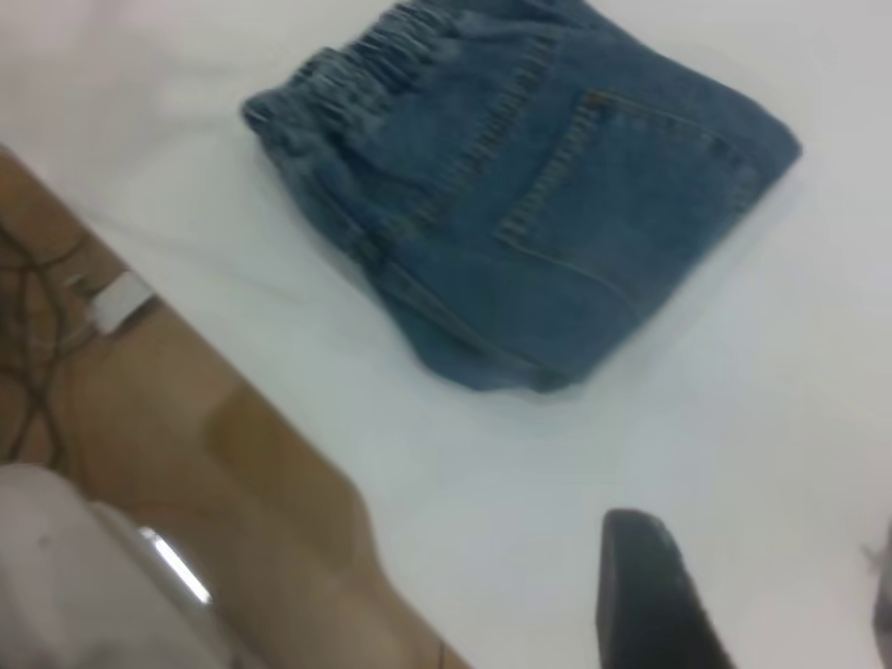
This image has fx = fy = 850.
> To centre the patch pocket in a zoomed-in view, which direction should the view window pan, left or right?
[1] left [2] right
[2]
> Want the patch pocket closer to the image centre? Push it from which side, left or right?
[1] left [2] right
[2]
